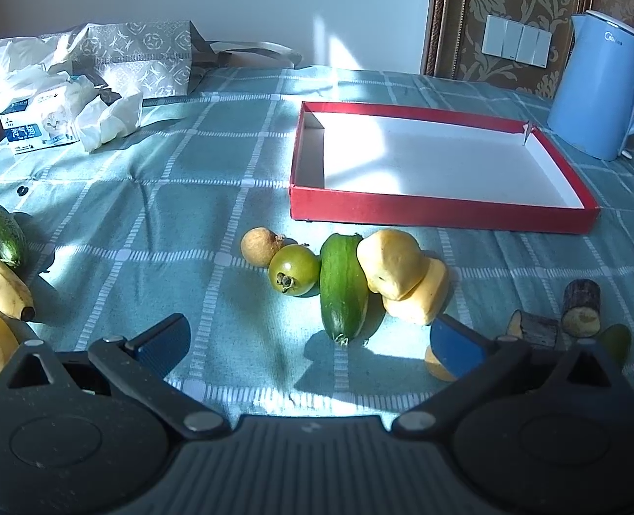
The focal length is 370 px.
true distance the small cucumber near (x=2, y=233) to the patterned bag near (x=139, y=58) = 0.347 m
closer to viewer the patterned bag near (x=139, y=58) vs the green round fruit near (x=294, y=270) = The green round fruit
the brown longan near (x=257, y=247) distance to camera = 0.254 m
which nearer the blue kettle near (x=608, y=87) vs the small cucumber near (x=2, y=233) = The small cucumber
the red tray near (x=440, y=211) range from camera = 0.290 m
